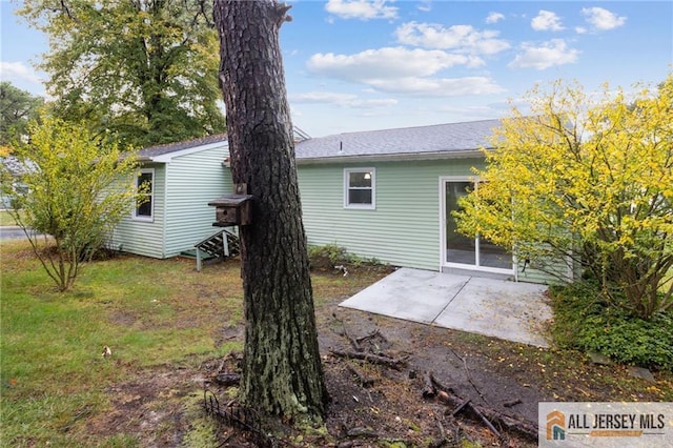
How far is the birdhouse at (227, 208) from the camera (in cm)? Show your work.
Endpoints: (208, 204), (252, 204)
Actual span: about 29.0 cm
Apparent span = 252 - 208 = 44 px
Focal length: about 330 px
Distance from the camera = focal length * actual span / apparent span = 330 * 29.0 / 44 = 217.5 cm
